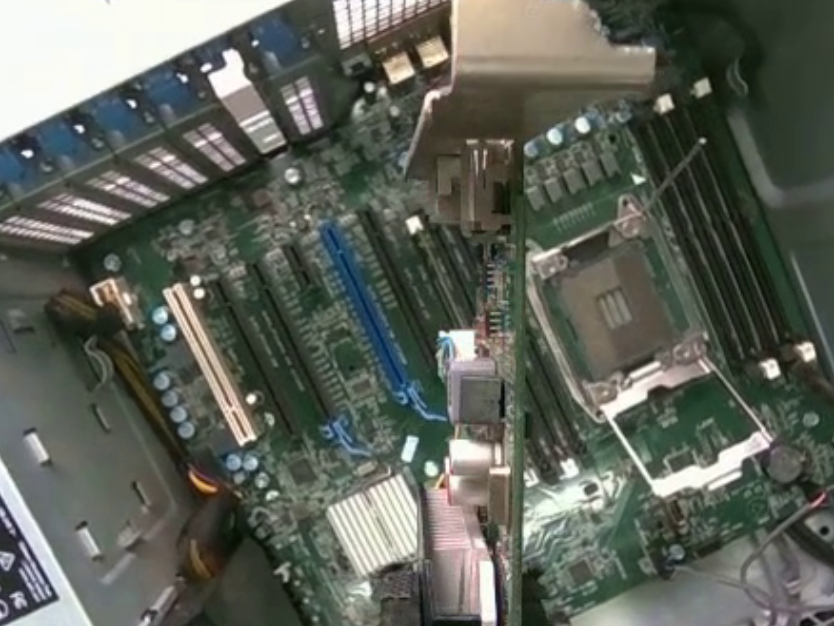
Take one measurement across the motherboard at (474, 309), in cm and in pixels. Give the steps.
Physical span ≈ 29.3 cm
Opposite edges: (359, 97), (626, 589)
Span in the image = √((626 - 359)² + (589 - 97)²) = 560 px
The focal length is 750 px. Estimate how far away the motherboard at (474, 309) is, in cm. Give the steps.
Depth = focal length × physical span / span in the image = 750 × 29.3 / 560 = 39.2 cm
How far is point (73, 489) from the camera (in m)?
0.276
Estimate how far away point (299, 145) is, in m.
0.374
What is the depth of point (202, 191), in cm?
37.4
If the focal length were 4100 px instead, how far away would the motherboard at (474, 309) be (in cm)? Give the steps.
Depth = focal length × physical span / span in the image = 4100 × 29.3 / 560 = 214.5 cm
